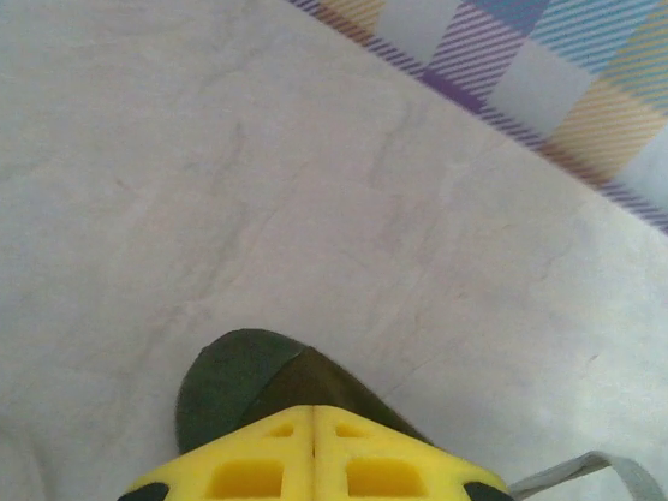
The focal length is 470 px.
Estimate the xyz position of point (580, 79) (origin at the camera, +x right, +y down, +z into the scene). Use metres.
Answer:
(0.277, -0.192, 0.541)

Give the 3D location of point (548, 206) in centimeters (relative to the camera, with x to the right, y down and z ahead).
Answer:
(21.2, -4.4, 47.5)

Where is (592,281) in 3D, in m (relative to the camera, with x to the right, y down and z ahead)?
(0.227, 0.027, 0.421)

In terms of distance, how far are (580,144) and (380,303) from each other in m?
0.40

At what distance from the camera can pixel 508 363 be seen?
1.095ft

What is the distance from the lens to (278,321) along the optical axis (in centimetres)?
29.6

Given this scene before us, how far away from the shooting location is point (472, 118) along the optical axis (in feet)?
1.77

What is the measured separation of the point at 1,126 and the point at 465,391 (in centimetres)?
36.7

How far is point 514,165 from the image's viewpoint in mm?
504

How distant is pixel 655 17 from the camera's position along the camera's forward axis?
48.2cm

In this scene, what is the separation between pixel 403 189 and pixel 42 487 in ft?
1.08

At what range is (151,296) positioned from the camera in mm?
278

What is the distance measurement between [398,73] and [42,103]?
0.37 m

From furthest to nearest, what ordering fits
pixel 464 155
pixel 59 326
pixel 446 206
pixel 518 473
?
pixel 464 155 > pixel 446 206 > pixel 518 473 > pixel 59 326

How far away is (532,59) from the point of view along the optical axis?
555 millimetres

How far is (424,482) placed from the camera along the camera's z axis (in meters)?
0.07

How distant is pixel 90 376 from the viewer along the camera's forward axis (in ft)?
0.78

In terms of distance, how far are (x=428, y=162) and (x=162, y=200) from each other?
253 millimetres

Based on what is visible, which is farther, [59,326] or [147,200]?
[147,200]

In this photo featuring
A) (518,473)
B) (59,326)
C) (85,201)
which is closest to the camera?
(59,326)

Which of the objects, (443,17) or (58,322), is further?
(443,17)

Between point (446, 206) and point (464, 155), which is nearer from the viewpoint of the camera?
point (446, 206)

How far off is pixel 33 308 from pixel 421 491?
0.26 meters
